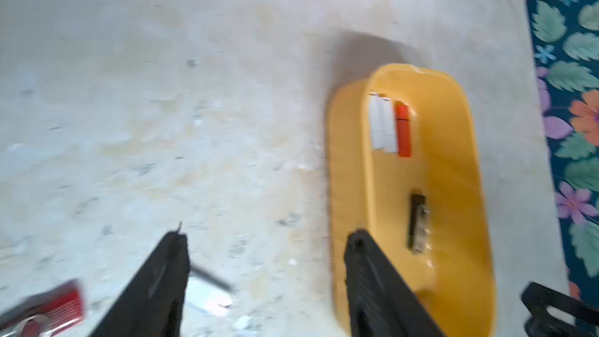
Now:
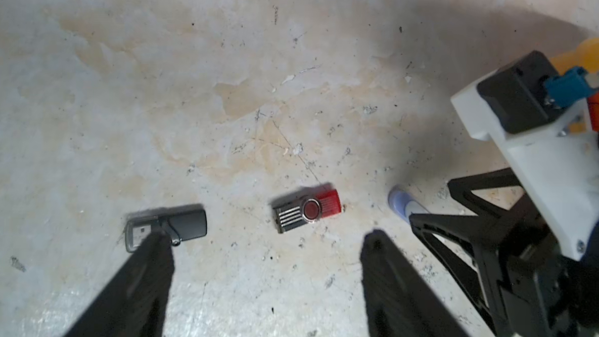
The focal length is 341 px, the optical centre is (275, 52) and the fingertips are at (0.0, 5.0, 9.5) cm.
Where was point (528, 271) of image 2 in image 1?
out of view
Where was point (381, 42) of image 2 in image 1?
[163, 82]
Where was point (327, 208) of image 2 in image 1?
[61, 319]
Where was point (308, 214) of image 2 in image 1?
out of view
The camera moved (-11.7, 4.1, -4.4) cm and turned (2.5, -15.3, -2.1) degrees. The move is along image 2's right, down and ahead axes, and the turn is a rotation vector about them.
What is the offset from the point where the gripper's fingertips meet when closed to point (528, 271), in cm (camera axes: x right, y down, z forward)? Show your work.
Match in image 1: out of view, so can't triangulate
Estimated depth ≈ 17.0 cm
Right of the camera ≈ 12.7 cm
Down from the camera ≈ 10.3 cm
Offset = (right, down, depth) − fingertips = (12.7, 10.3, 17.0) − (0.0, 5.0, 9.5) = (12.7, 5.3, 7.5) cm
Between the fingers? no
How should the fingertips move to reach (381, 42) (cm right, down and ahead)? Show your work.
Match in image 1: (163, 82)
Lens distortion: small
Corrected for the turn = (163, 82) rotated by (-2.5, 15.3, 2.1) degrees = (256, 93)
Parallax in x = 256 − 381 = -125 px
Pixels from centre = 256 − 275 = -19 px
Depth = (focal length × move right − pixels from centre × move ahead) / parallax = (341 × (-11.7) − (-19) × (-4.4)) / (-125) = (-3989.7 − 83.6) / (-125) = -4073.3 / (-125) = 32.6 cm
Right of the camera = (x − centre x) × depth / focal length = (381 − 275) × 32.6 / 341 = 10.1 cm
Down from the camera = (y − centre y) × depth / focal length = (42 − 52) × 32.6 / 341 = -1.0 cm
Offset = (right, down, depth) − fingertips = (10.1, -1.0, 32.6) − (0.0, 5.0, 9.5) = (10.1, -6.0, 23.1) cm
Between the fingers? no
